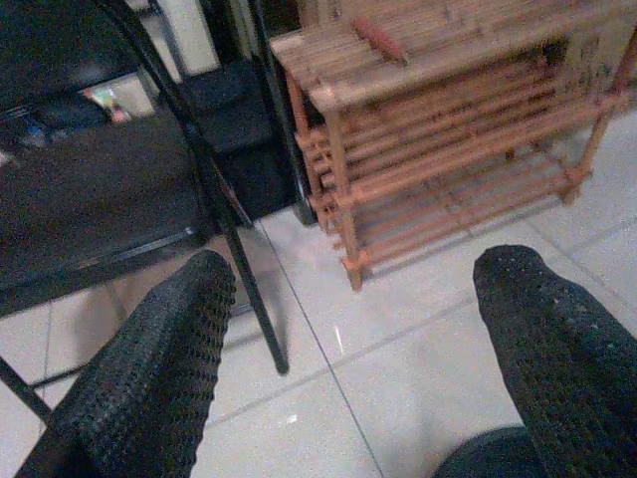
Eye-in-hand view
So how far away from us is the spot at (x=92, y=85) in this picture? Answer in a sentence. Its depth is about 16.3 in.
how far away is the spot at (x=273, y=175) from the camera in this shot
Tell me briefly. 37.0 in.
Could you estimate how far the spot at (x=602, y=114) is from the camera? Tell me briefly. Roughly 29.5 in from the viewpoint.
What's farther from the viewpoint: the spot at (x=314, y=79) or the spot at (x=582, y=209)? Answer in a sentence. I think the spot at (x=582, y=209).
